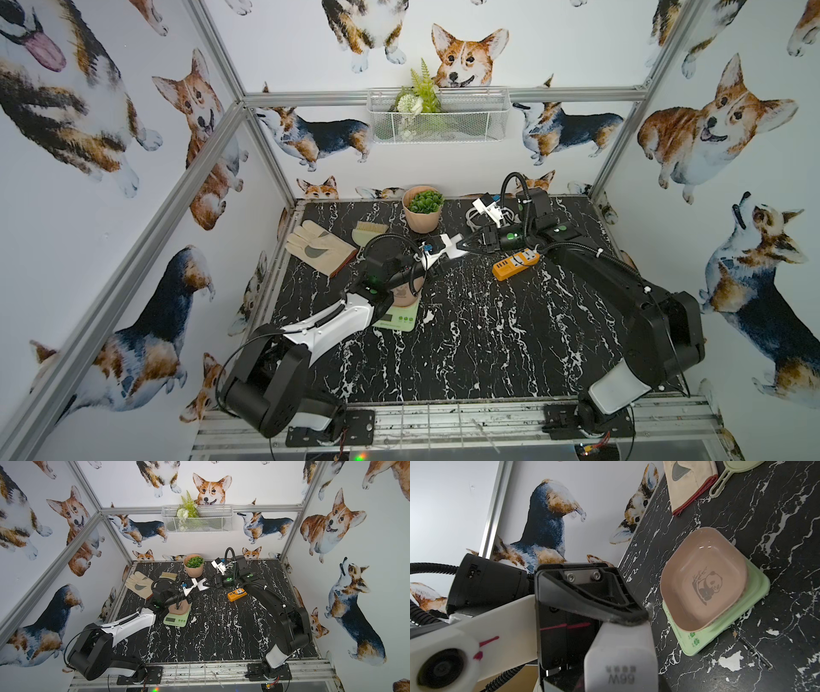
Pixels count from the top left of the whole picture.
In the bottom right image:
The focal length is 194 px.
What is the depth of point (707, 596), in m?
0.327
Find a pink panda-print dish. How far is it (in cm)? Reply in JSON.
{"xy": [687, 565], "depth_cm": 36.6}
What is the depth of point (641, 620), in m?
0.094
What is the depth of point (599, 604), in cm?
10.4
